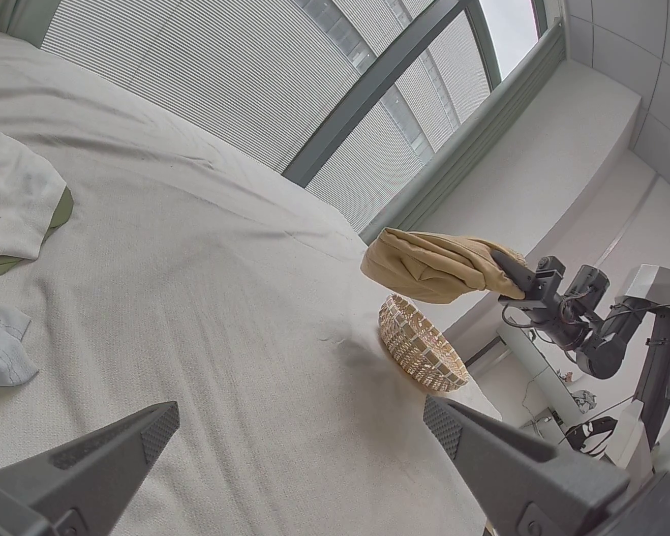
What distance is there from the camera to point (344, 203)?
5.628ft

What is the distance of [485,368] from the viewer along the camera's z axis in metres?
2.14

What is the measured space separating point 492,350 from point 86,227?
8.630 ft

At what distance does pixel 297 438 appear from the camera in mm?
246

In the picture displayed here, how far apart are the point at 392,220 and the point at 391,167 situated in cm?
38.4

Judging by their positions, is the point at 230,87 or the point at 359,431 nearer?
the point at 359,431

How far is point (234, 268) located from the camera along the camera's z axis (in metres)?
0.38

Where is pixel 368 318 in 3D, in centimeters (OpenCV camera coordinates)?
(8.2, 12.1, 63.2)

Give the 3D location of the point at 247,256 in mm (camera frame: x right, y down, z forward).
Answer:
(-149, -21, 437)

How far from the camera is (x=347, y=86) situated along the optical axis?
4.188ft

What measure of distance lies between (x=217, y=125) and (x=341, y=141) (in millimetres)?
646

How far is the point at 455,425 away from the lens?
73 mm

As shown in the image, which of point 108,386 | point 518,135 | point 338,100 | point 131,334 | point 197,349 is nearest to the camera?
point 108,386

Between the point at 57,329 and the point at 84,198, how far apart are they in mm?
195

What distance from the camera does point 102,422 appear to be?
0.12 m

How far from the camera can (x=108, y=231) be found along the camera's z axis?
238mm

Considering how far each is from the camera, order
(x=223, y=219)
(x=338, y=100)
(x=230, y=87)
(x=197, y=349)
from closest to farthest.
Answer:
(x=197, y=349)
(x=223, y=219)
(x=230, y=87)
(x=338, y=100)

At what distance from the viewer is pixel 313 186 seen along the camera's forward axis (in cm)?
150.6

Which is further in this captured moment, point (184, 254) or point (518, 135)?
point (518, 135)

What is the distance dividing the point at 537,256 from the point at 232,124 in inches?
88.05

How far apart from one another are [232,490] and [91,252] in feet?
0.88

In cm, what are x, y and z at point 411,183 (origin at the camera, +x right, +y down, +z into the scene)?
(55.0, -59.1, 181.7)

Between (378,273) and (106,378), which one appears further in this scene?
(378,273)
